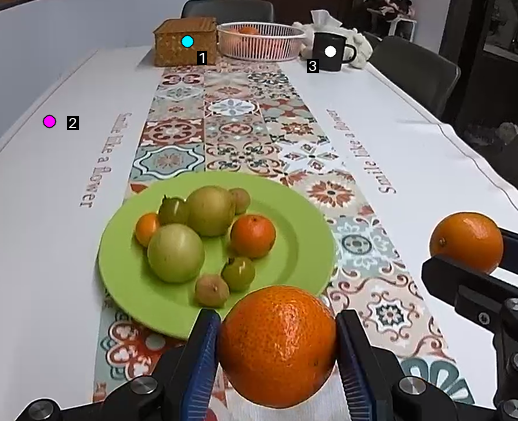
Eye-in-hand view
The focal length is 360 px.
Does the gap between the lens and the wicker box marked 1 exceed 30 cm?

yes

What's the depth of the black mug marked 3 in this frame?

84.7 cm

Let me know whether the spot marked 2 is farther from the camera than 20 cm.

yes

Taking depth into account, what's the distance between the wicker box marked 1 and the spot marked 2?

40.2 cm

